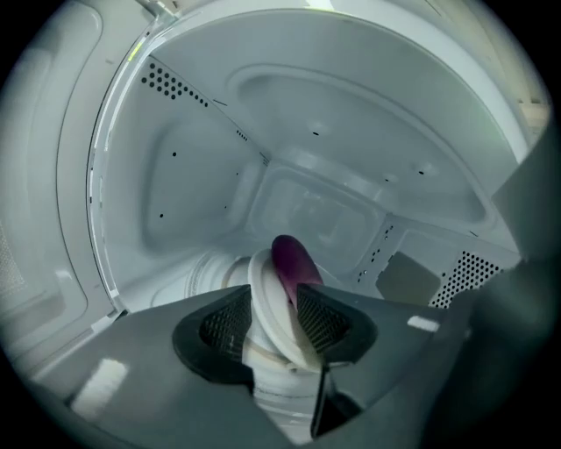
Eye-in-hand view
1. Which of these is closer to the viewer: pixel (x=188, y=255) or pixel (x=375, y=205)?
Pixel (x=188, y=255)
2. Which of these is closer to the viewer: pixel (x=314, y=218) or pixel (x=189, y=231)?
Pixel (x=189, y=231)
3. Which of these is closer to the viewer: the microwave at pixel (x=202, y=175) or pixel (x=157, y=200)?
Pixel (x=157, y=200)
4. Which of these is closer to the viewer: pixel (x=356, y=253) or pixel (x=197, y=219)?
Pixel (x=197, y=219)
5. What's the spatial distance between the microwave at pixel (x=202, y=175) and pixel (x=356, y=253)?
Roughly 31.1 centimetres
